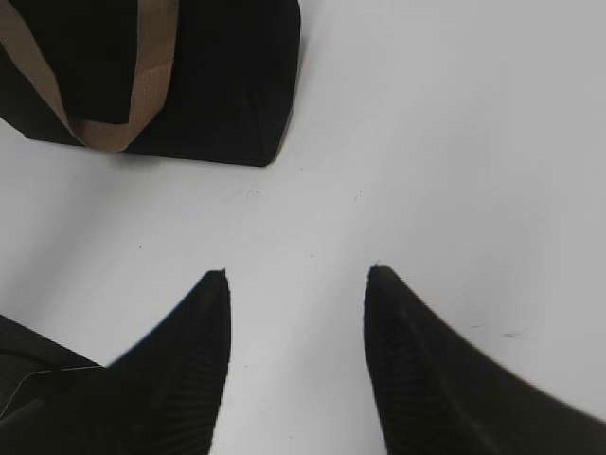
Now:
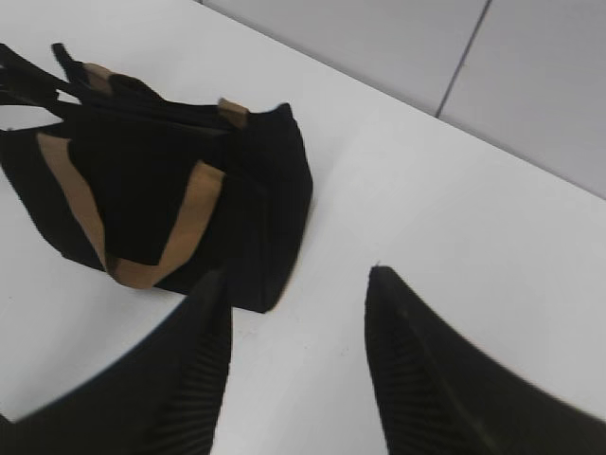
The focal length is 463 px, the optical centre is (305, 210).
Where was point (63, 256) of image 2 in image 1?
[27, 137]
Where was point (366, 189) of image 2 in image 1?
[360, 20]
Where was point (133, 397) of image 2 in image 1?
on the gripper
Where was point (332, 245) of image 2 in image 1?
[329, 87]
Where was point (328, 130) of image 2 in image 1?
out of view
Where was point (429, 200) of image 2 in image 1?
[434, 22]
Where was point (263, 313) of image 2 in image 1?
[263, 167]
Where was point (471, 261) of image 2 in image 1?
[488, 81]
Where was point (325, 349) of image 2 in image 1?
[335, 196]
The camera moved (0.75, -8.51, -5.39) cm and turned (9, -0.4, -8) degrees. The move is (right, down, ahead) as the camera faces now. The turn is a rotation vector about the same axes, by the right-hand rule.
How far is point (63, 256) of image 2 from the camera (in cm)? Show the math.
Same point in image 1: (27, 137)
Lens distortion: small
With the camera's turn undone = (27, 137) rotated by (-9, 0.4, 8) degrees = (44, 173)
Disparity in y = 173 - 256 = -83 px
Pixels from centre = 173 - 210 = -37 px
Depth = (focal length · move down - pixels from centre · move ahead) / disparity = (463 · (-8.51) - (-37) · (-5.39)) / (-83) = (-3940.13 - 199.43) / (-83) = -4139.56 / (-83) = 49.9 cm
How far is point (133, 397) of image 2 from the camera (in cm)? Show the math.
Same point in image 1: it moves with the camera, so can't triangulate
Depth by eye ≈ 6.7 cm
